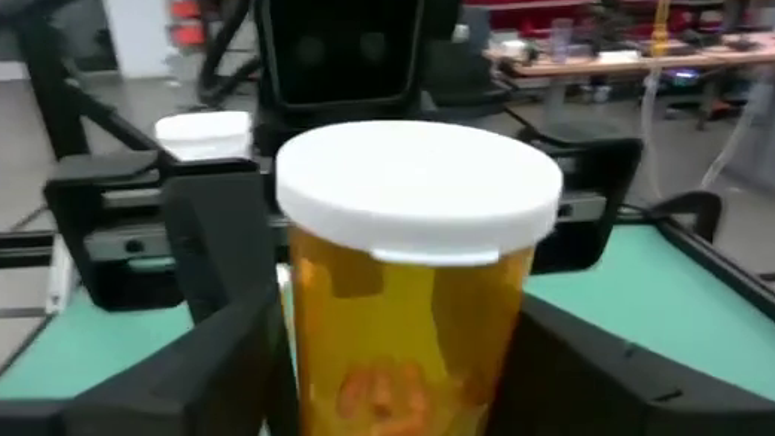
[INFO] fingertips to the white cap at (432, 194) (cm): 4.3
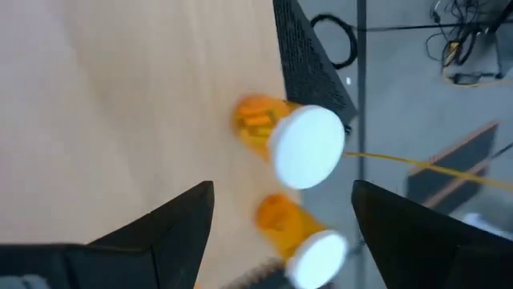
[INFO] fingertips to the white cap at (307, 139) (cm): 3.4
